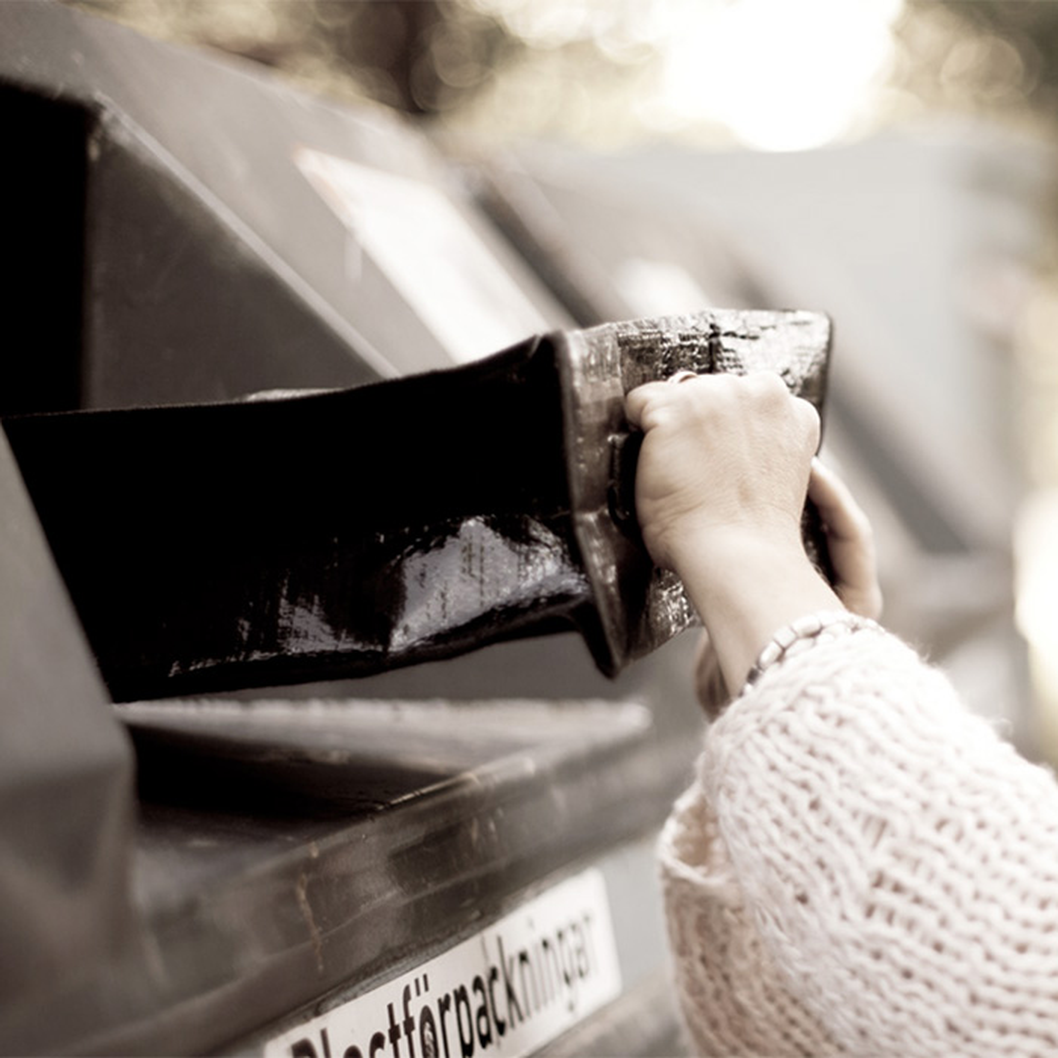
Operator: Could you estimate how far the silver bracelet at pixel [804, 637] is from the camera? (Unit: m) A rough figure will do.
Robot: 0.93
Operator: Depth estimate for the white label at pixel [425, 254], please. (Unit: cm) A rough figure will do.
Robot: 151
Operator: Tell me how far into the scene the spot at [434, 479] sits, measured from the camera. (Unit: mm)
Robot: 901
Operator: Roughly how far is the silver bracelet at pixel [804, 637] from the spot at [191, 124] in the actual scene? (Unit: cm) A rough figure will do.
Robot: 53
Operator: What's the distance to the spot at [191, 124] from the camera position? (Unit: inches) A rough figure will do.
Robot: 49
